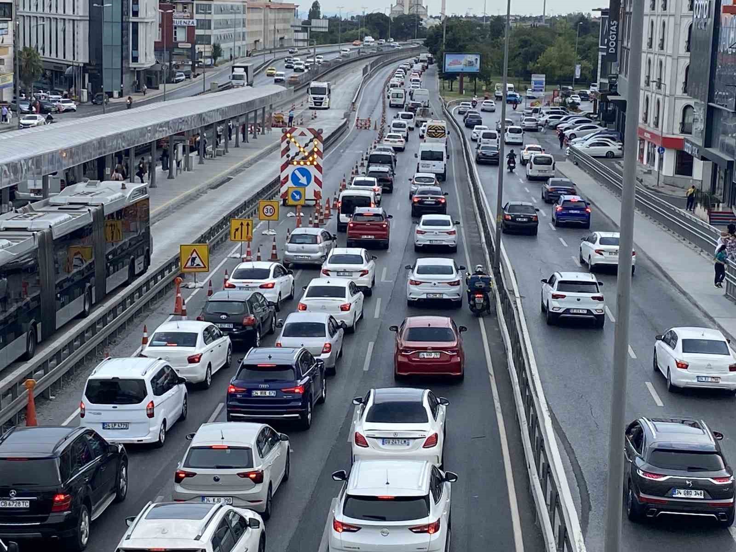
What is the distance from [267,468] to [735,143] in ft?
146

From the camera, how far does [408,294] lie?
33.0m

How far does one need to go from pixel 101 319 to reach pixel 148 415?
8183mm

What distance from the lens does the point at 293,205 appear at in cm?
5266

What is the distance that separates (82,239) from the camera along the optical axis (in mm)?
29156

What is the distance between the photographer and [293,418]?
20984 millimetres

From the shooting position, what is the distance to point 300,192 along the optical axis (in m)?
42.4

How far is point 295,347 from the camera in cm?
2448

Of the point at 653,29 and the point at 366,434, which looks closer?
the point at 366,434

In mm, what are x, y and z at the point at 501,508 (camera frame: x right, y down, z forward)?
(1905, 3315, 17141)

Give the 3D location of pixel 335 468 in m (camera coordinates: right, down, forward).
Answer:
(-0.53, 3.07, 19.20)

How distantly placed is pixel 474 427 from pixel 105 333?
31.4 ft

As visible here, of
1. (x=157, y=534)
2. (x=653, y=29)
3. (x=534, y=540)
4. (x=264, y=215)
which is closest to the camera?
(x=157, y=534)

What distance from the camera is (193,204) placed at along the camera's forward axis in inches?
2136

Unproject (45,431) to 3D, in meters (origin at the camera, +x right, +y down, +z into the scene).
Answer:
(-4.29, 2.07, 16.02)

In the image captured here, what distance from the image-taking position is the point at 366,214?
4259 cm

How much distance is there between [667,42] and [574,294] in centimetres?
4508

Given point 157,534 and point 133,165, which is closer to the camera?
point 157,534

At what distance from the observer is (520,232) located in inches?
1901

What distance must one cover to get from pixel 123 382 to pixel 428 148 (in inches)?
1883

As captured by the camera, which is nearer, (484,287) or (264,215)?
(484,287)

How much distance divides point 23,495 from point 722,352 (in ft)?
50.1

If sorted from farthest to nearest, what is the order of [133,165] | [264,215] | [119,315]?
[133,165]
[264,215]
[119,315]
